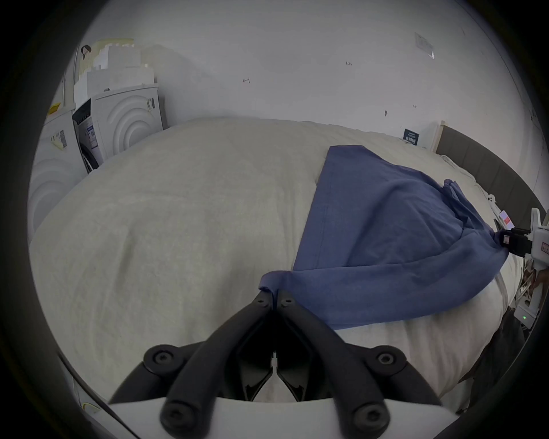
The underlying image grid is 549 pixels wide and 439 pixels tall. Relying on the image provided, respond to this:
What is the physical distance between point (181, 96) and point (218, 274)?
1270 millimetres

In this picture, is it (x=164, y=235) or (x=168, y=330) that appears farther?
(x=164, y=235)

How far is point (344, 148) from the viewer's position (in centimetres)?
35.7

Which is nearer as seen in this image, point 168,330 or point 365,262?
point 168,330

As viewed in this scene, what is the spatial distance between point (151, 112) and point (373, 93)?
1.446 meters

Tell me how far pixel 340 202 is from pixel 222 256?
0.528 ft

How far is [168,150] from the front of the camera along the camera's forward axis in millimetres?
362

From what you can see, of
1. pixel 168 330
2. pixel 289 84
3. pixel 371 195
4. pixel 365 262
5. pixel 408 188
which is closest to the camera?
pixel 168 330

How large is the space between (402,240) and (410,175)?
257 millimetres

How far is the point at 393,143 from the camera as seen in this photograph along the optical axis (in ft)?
2.157

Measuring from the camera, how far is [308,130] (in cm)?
56.5

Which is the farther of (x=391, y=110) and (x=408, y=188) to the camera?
(x=391, y=110)

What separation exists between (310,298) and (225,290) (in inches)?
2.75

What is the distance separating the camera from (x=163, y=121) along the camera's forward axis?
88.7cm

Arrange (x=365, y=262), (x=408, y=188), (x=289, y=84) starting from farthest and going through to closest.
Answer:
(x=289, y=84)
(x=408, y=188)
(x=365, y=262)

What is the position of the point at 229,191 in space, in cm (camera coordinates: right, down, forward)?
(-6.3, -3.9, 21.7)

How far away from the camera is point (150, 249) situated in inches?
5.47

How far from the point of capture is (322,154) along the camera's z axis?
1.139 ft

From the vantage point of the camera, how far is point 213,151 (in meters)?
0.334

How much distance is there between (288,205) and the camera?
0.201m

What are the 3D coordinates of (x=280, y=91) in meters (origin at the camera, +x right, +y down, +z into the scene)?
(0.035, -0.799, 0.806)

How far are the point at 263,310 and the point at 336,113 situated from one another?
1166 millimetres

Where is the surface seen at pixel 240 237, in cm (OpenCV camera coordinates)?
(-3.5, 1.7, 16.0)
